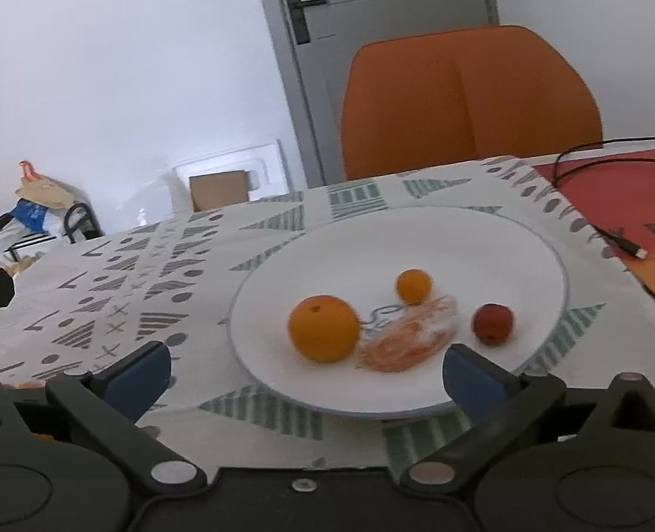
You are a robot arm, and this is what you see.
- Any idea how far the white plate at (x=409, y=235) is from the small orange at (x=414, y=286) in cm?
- 6.0 cm
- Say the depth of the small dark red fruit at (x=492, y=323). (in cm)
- 23.2 cm
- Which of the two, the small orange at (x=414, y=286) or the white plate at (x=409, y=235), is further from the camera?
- The white plate
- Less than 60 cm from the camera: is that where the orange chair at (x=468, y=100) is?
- No
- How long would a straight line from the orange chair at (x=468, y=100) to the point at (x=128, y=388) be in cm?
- 77.2 cm
